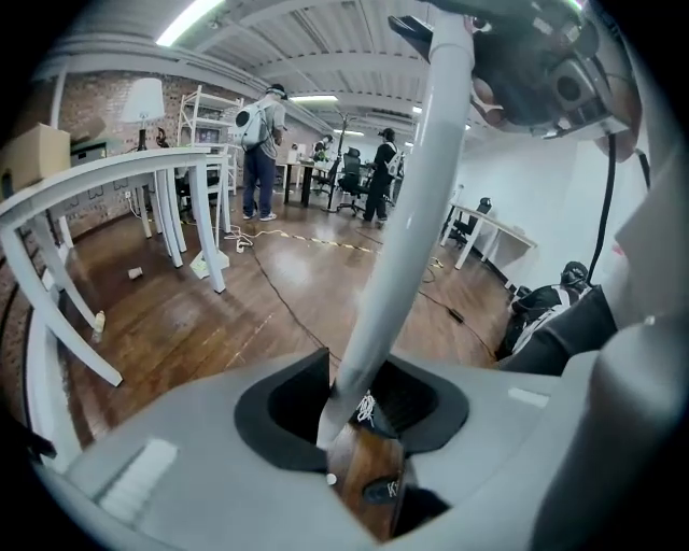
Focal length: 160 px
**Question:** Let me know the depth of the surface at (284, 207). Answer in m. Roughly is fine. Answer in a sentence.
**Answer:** The depth at the surface at (284, 207) is 2.6 meters.

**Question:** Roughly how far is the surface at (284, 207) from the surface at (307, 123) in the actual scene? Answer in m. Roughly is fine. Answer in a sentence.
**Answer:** The surface at (307, 123) lies at a distance from the surface at (284, 207) of about 4.2 meters.

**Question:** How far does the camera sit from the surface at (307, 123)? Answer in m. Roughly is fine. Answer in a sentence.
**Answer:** The distance from the camera to the surface at (307, 123) comes out to 4.2 meters.

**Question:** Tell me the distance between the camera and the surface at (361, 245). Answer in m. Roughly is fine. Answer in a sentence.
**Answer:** The depth of the surface at (361, 245) is 1.8 meters.

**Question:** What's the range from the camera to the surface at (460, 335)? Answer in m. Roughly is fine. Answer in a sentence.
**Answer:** The surface at (460, 335) appears at a camera distance of 0.9 meters.

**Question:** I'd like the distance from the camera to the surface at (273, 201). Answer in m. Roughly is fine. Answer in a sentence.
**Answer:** The estimated depth of the surface at (273, 201) from the camera is 2.8 meters.

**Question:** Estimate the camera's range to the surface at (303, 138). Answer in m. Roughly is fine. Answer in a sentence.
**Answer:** Relative to the camera, the surface at (303, 138) sits at a depth of 4.5 meters.

